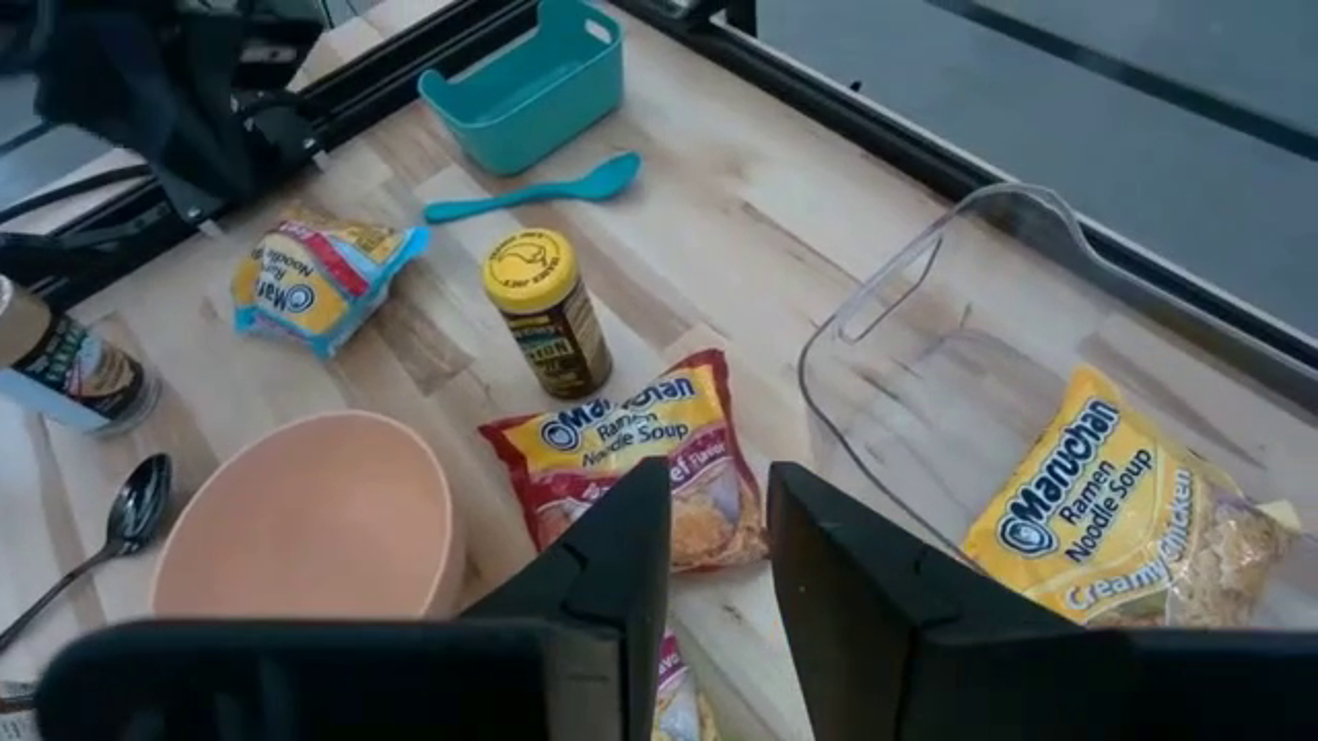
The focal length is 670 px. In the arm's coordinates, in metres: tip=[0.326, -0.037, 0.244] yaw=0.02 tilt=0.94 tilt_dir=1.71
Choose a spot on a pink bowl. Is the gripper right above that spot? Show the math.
Pink bowl: at (309, 513)
Going straight down, the gripper lands at: (764, 696)
Error right in the picture ≈ -0.245 m
Error up in the picture ≈ 0.094 m
Picture right, in the arm's axes = (cos(yaw), sin(yaw)) = (cos(0.02), sin(0.02)) = (1.000, 0.020)
Picture up, in the arm's axes = (-sin(yaw), cos(yaw)) = (-0.020, 1.000)
Move = error right * picture right + error up * picture up = -0.245 * (1.000, 0.020) + 0.094 * (-0.020, 1.000) = (-0.247, 0.089) m
Target = tip + move = (0.326, -0.037) + (-0.247, 0.089) = (0.079, 0.052) m
Length of the move = sqrt((-0.247)^2 + 0.089^2) = 0.263 m
Lined up (within 0.02 m)? 0.263 >= 0.02, so no
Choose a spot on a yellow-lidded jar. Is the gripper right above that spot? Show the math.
Yellow-lidded jar: at (544, 309)
Going straight down, the gripper lands at: (764, 696)
Error right in the picture ≈ -0.096 m
Error up in the picture ≈ 0.172 m
Picture right, in the arm's axes = (cos(yaw), sin(yaw)) = (cos(0.02), sin(0.02)) = (1.000, 0.020)
Picture up, in the arm's axes = (-sin(yaw), cos(yaw)) = (-0.020, 1.000)
Move = error right * picture right + error up * picture up = -0.096 * (1.000, 0.020) + 0.172 * (-0.020, 1.000) = (-0.099, 0.170) m
Target = tip + move = (0.326, -0.037) + (-0.099, 0.170) = (0.227, 0.133) m
Length of the move = sqrt((-0.099)^2 + 0.170^2) = 0.197 m
Lined up (within 0.02 m)? 0.197 >= 0.02, so no
